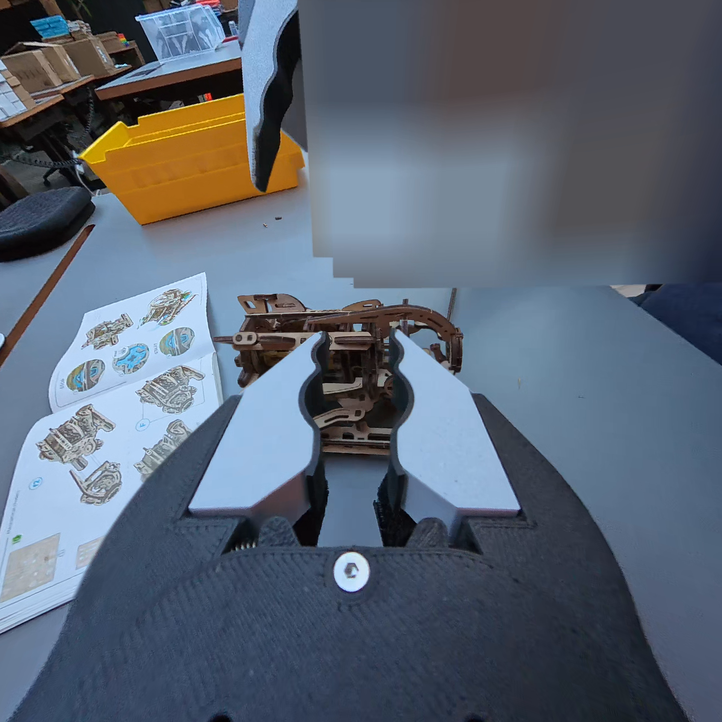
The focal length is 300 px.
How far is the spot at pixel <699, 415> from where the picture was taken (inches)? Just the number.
7.3
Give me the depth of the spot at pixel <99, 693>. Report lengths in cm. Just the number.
3.9
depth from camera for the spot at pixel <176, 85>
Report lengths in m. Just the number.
1.294
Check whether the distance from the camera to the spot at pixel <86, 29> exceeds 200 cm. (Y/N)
Y
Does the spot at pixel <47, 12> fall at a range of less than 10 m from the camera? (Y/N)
Y
